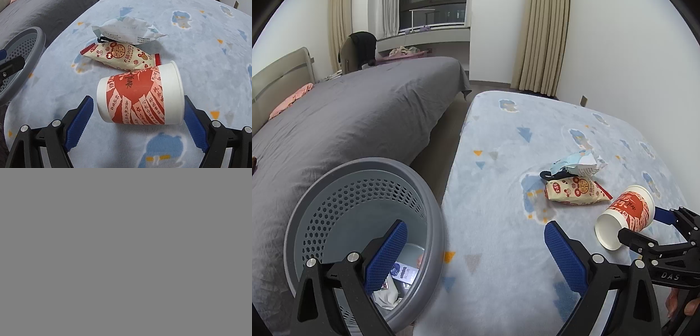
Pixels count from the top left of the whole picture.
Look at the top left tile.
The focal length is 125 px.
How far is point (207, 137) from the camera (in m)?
0.061
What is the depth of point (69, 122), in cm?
7.3
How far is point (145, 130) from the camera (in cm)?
14.1
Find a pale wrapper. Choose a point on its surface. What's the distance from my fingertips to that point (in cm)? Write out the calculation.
Where the fingertips would meet: at (137, 102), depth ~ 12.9 cm
Pale wrapper: at (128, 28), depth ~ 16.7 cm
Forward = object depth - fingertip depth = 16.7 - 12.9 = 3.8 cm
Right of the fingertips ~ -1.3 cm
Down from the fingertips ~ -9.0 cm
Straight-line distance = sqrt(forward**2 + right**2 + down**2) = sqrt(3.8**2 + (-1.3)**2 + (-9.0)**2) = 9.9 cm
